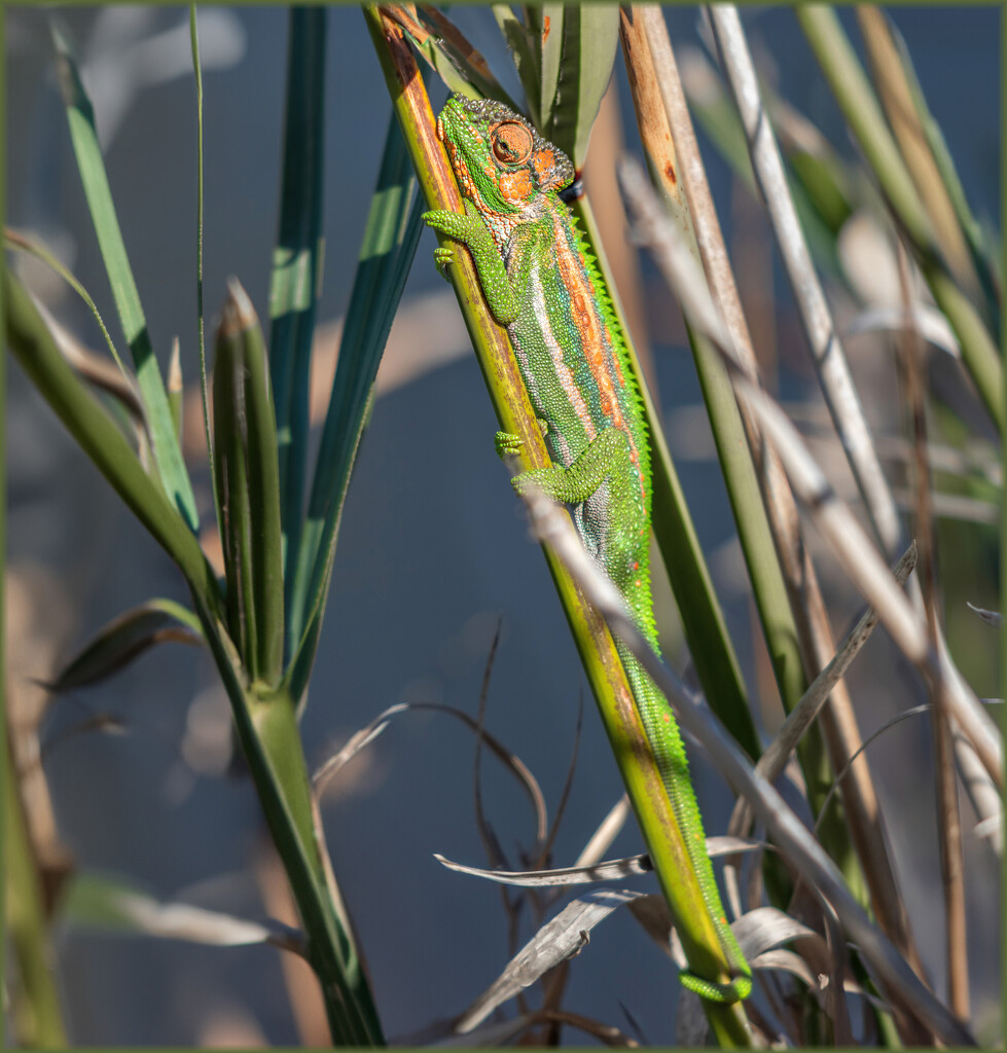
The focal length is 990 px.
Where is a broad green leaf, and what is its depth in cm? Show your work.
Position in the image: (299, 260)
Opposite edges: (287, 576), (308, 7)
Apparent span = sqrt((308 - 287)^2 + (576 - 7)^2) = 569 px
Actual span: about 9.8 cm
Depth = focal length * actual span / apparent span = 990 * 9.8 / 569 = 17.1 cm
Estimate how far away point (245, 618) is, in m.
0.15
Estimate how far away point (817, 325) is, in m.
0.16
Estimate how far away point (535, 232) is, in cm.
18.2
